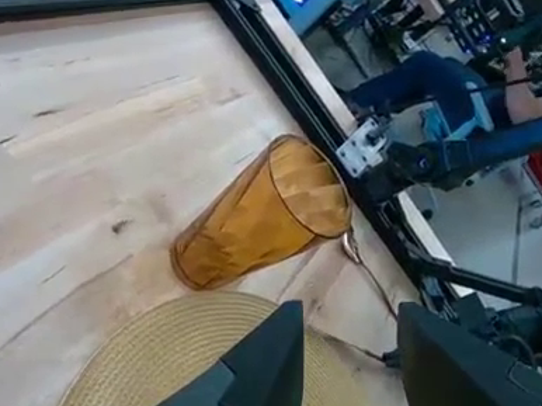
How much reach is still needed along the approach axis to get level with the round woven placemat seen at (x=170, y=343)? Answer in a sentence.
The along-axis distance from the fingertips to the round woven placemat works out to 9.4 in.

The round woven placemat, relative to the gripper: left side or right side? Answer in a sentence.
In the photo, the round woven placemat is found to the left of the gripper.

How far should the fingers shift up or down, in the wrist frame, to be in line with the round woven placemat? Answer in a sentence.
The end-effector-frame vertical offset from the gripper line to the round woven placemat comes out to 6.2 in down.

